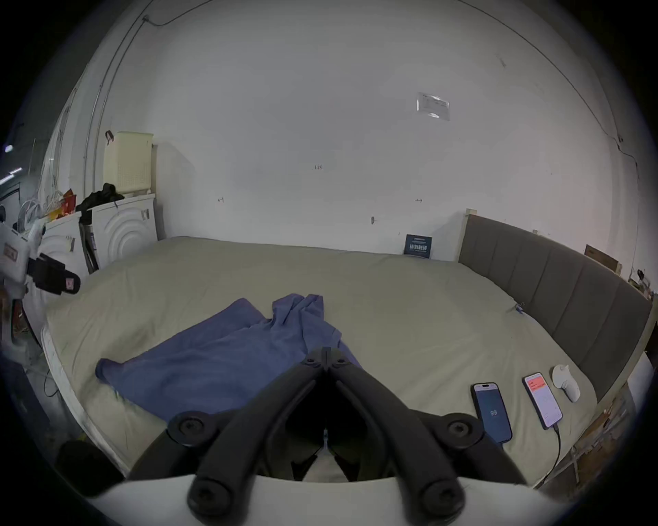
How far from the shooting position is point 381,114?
0.875 m

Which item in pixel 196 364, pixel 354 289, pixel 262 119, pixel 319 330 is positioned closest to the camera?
pixel 196 364

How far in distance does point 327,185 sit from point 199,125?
3.353 ft

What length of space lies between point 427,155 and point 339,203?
60.9 centimetres

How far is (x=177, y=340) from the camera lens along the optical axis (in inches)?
12.99

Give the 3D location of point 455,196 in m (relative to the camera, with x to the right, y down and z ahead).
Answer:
(0.787, -0.419, 1.003)

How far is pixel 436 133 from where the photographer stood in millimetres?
881

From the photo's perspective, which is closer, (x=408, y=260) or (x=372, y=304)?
(x=372, y=304)

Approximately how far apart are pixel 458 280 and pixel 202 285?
1.017 meters

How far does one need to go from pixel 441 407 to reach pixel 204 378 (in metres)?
0.437

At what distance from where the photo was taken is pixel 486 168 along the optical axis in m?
0.910

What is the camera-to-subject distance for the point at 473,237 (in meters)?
0.887

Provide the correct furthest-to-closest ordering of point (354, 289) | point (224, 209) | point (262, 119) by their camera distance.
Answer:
point (224, 209)
point (262, 119)
point (354, 289)

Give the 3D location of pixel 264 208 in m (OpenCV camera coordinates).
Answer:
(-0.393, -0.336, 1.113)

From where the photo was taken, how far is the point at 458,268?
88.8cm

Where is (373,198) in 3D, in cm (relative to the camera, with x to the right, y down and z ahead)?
(25.2, -37.5, 105.6)

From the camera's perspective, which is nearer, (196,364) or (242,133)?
(196,364)

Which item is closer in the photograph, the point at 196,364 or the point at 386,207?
the point at 196,364

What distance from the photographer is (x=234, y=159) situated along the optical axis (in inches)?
39.69

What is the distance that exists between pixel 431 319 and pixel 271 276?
22.22 inches

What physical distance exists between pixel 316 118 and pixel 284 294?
3.203 ft

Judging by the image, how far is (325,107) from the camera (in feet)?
2.883

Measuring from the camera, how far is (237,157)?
39.49 inches
